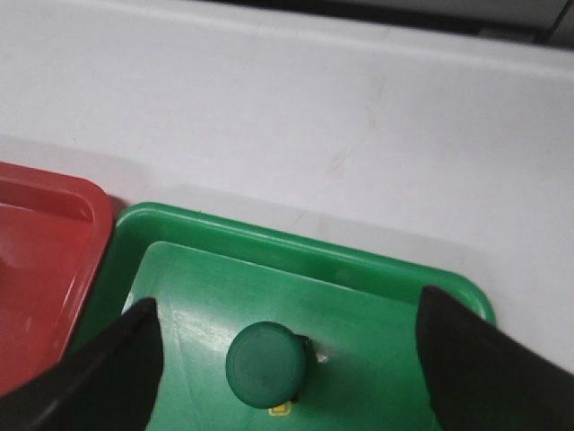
range to the green button seen at (265, 361): 210 millimeters
the spot at (299, 382) camera range: 208 millimeters
deeper of the spot at (337, 298) and the spot at (136, 414): the spot at (337, 298)
range to the spot at (134, 85): 371 millimeters
